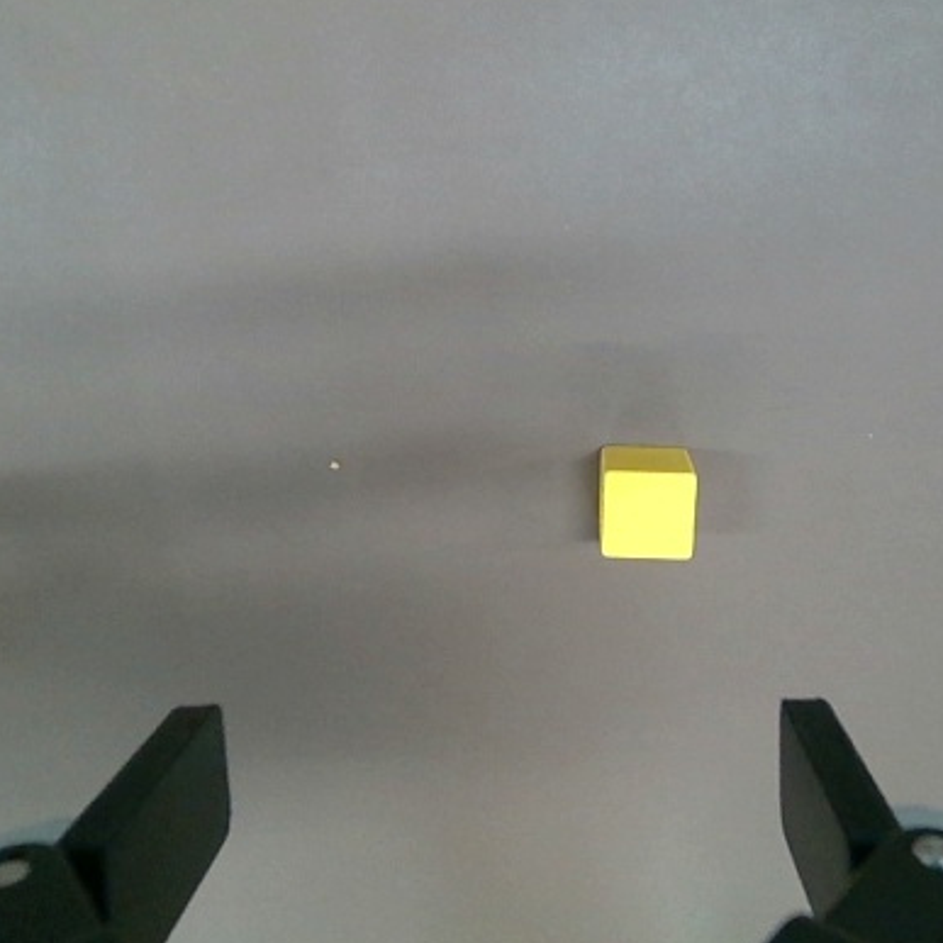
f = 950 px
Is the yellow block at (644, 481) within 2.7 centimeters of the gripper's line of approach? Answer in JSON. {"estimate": false}
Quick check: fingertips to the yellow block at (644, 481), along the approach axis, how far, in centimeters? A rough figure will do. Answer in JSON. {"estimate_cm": 34}
